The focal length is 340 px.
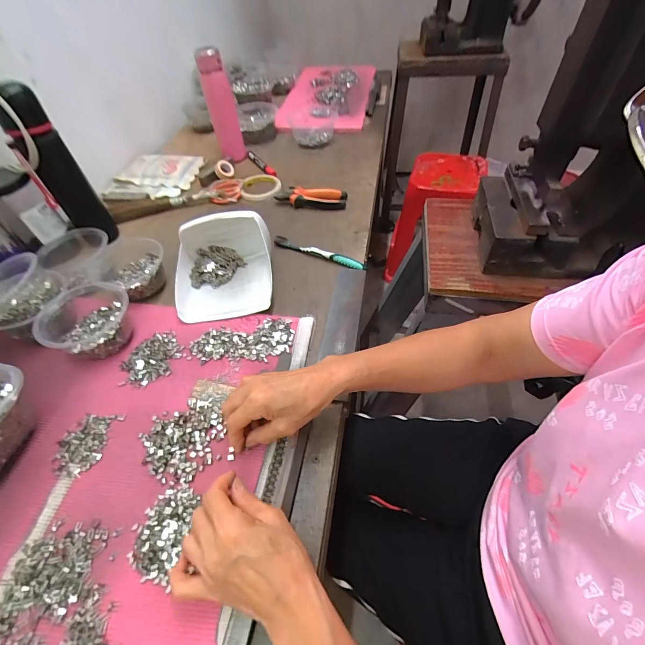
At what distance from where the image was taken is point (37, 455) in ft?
1.302

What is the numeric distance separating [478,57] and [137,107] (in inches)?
47.70

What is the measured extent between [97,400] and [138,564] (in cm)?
21.2

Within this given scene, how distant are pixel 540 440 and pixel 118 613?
426 millimetres

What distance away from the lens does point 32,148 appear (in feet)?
1.722

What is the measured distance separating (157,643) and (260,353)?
301 mm

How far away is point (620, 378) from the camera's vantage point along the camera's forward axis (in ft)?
0.814

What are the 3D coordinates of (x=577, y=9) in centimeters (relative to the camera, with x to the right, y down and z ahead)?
(115.1, -140.9, 153.1)

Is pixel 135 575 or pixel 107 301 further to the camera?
pixel 107 301

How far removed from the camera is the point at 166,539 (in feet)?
1.076

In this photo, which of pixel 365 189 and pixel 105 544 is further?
pixel 365 189

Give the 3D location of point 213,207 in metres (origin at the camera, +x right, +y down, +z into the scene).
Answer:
(-0.236, -0.251, 0.745)

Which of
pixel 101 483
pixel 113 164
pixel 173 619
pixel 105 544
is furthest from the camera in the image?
pixel 113 164

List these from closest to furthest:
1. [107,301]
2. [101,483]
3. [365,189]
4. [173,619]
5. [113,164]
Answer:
[173,619] < [101,483] < [107,301] < [365,189] < [113,164]

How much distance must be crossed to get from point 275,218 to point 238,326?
0.300 meters

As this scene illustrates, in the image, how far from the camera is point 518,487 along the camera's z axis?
0.374m

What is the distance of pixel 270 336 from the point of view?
1.584 feet

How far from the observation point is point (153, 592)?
30.6cm

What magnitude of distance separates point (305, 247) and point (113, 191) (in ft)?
1.606

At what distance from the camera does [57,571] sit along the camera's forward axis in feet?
1.049

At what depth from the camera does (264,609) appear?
0.253m

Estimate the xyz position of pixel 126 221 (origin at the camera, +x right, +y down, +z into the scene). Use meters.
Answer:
(-0.415, -0.215, 0.727)

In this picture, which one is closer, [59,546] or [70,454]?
[59,546]
